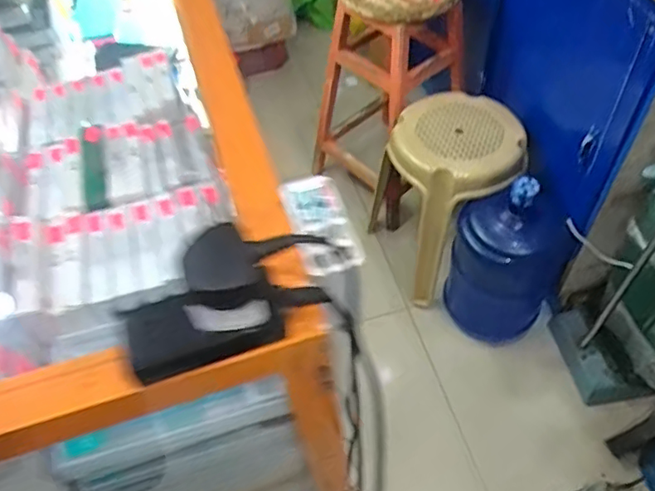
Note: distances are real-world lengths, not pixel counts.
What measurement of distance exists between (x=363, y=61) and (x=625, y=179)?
82.2cm

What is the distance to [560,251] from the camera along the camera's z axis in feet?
4.626

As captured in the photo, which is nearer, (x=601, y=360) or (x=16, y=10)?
(x=16, y=10)

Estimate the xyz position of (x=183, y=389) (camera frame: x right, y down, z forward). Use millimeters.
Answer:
(-91, 91, 375)

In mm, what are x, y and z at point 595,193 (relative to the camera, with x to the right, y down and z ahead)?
(593, -115, 1309)

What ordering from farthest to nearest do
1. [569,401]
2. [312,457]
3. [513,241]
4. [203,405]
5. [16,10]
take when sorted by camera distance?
[569,401], [513,241], [16,10], [312,457], [203,405]

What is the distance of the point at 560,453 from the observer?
1.476 meters

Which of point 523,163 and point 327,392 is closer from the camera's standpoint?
point 327,392

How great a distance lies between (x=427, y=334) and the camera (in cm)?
170.3

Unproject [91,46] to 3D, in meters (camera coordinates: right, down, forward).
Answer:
(-0.414, -0.348, 1.038)

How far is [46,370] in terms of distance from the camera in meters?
0.374

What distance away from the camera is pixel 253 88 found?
247.4 cm

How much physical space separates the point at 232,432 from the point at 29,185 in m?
0.315

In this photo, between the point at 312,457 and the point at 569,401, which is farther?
the point at 569,401

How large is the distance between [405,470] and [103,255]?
3.909ft

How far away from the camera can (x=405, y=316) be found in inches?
67.41

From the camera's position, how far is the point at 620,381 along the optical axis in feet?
4.756

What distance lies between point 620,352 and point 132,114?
1301mm

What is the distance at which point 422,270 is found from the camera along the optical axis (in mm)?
1643

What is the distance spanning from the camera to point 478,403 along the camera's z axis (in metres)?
1.612

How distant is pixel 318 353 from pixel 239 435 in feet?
0.450

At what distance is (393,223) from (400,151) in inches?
17.71

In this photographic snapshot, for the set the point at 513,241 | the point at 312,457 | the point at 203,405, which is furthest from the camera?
the point at 513,241
